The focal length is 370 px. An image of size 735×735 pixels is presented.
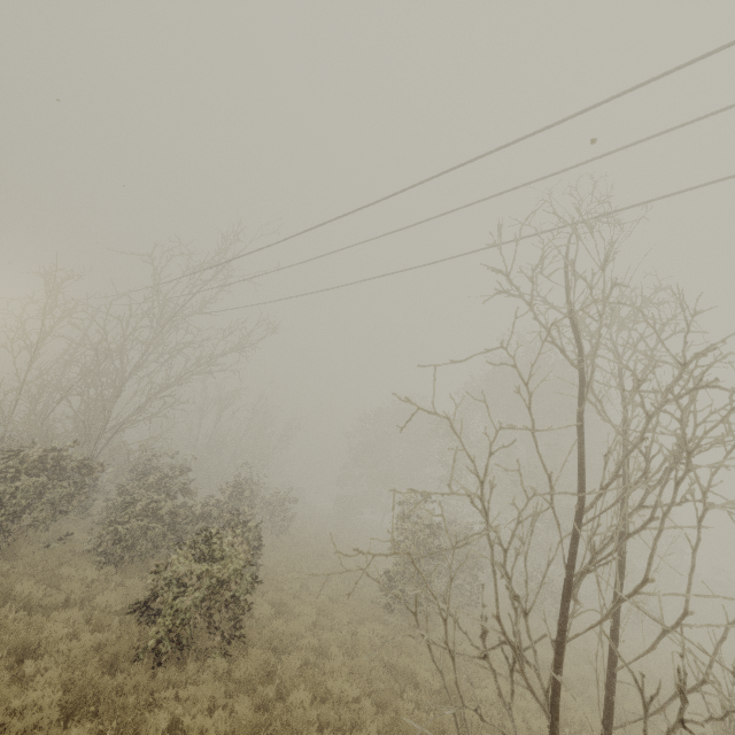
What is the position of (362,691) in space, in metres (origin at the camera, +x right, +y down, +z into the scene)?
(-0.10, 6.53, 7.40)

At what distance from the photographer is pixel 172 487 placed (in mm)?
14359

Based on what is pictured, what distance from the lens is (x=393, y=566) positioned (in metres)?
13.3

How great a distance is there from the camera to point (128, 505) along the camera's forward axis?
11.3m

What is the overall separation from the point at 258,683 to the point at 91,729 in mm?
3389

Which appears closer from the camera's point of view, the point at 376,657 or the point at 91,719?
the point at 91,719

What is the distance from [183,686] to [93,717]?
1.30 meters

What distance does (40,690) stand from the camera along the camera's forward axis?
5434 mm

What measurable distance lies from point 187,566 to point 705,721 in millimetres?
8156

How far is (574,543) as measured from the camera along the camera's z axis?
4.64 meters

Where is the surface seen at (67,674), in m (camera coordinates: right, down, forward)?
(-4.71, 4.82, 5.76)

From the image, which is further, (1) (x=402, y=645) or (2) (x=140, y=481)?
(2) (x=140, y=481)

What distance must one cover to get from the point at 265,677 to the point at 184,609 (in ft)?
8.12

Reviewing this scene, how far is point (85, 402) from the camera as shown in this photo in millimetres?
16672

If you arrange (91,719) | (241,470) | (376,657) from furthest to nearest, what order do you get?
(241,470) → (376,657) → (91,719)

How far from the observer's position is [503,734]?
4219 mm

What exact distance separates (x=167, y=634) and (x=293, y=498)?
681 inches

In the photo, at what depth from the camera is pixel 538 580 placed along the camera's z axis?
1870 cm

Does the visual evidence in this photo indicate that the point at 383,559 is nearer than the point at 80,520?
No

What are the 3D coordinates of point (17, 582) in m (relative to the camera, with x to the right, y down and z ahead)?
(-7.77, 4.78, 8.16)

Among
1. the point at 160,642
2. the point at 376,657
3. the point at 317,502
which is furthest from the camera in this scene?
the point at 317,502

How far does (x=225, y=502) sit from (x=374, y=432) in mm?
27423

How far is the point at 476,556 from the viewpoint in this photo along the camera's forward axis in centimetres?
1694
